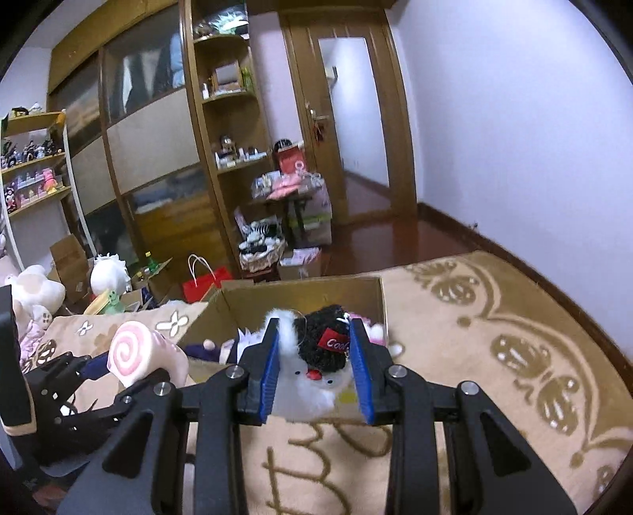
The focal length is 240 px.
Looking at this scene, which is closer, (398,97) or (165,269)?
(165,269)

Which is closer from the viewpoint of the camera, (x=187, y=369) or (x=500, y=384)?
(x=187, y=369)

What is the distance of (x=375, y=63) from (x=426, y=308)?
2067 mm

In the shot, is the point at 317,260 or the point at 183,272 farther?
the point at 183,272

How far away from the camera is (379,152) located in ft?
6.193

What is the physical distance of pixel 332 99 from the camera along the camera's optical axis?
5.456ft

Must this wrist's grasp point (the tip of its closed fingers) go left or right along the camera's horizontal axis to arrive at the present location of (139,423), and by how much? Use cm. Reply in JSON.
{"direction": "left", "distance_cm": 5.3}

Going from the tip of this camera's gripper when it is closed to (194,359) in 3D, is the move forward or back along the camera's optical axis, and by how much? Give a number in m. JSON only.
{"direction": "forward", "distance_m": 0.103}

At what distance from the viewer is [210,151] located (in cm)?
116.5

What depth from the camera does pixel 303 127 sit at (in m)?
1.682

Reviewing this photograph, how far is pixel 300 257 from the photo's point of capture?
4.592ft

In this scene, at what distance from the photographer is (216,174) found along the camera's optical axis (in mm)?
1233

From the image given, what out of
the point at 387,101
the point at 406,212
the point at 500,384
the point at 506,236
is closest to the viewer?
the point at 500,384

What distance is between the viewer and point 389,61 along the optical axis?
4.805 feet

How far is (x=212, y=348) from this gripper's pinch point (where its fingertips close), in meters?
0.178

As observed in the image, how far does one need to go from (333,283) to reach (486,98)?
1.410 m

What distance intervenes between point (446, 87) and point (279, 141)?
126.9 centimetres

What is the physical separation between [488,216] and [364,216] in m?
1.119

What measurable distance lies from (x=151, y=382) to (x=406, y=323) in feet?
1.157

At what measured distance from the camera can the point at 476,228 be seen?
1.356 meters

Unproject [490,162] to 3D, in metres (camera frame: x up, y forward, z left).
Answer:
(0.577, 1.051, -1.006)

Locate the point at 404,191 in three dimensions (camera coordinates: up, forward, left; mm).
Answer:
(642, 2021, -797)

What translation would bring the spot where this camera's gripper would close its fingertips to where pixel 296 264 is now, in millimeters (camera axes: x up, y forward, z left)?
(27, 1209, 105)

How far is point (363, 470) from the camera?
7.21 inches

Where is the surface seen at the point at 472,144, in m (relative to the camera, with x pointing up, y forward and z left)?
(0.733, 1.153, -0.967)

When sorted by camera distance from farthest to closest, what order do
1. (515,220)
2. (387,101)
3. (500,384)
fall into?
1. (387,101)
2. (515,220)
3. (500,384)

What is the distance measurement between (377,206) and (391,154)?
1.629 feet
